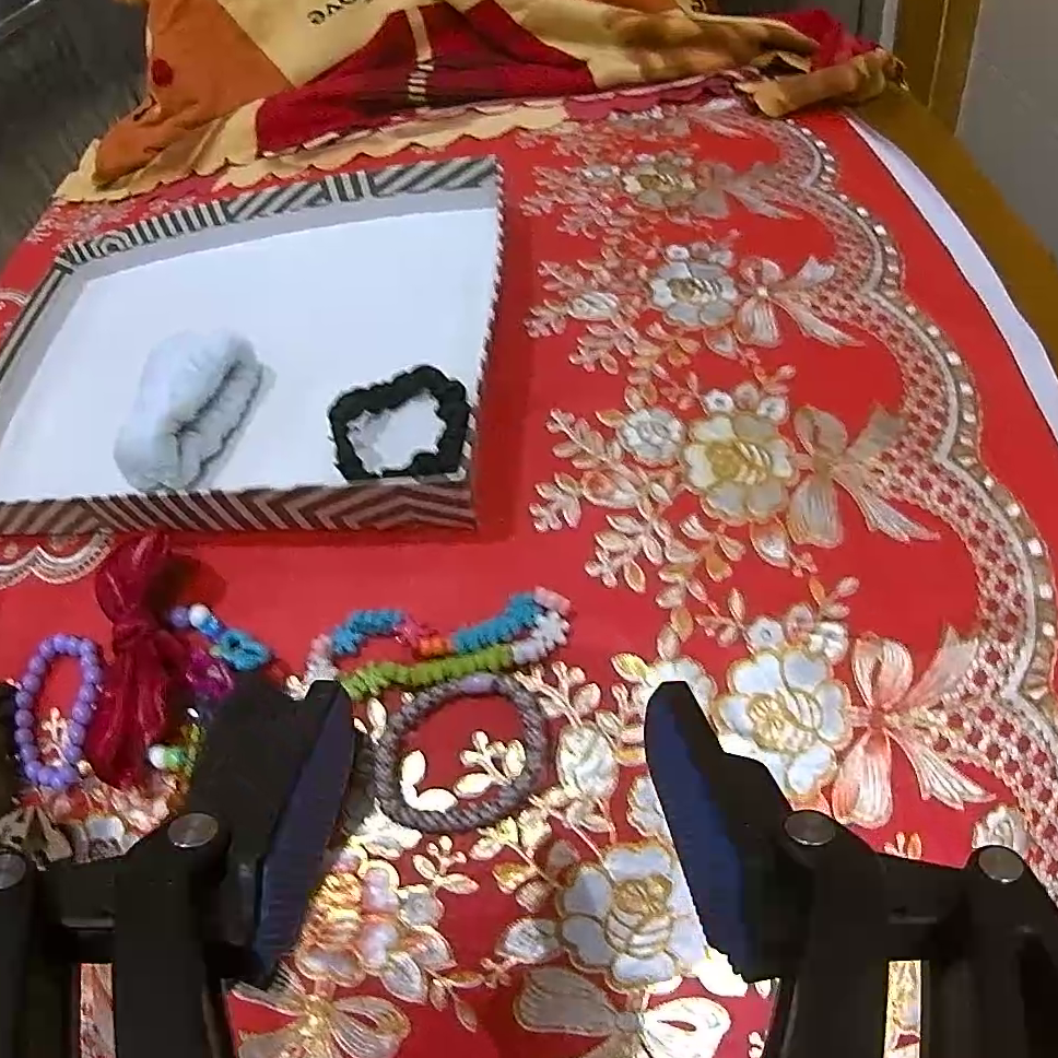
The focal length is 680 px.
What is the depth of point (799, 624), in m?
0.226
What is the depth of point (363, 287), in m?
0.354
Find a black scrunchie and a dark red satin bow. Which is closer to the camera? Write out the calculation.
Black scrunchie: at (424, 380), depth: about 29.6 cm
Dark red satin bow: at (144, 667), depth: about 22.9 cm
Comparison: 22.9 < 29.6
Closer to the camera: dark red satin bow
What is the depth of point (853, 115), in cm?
39.5
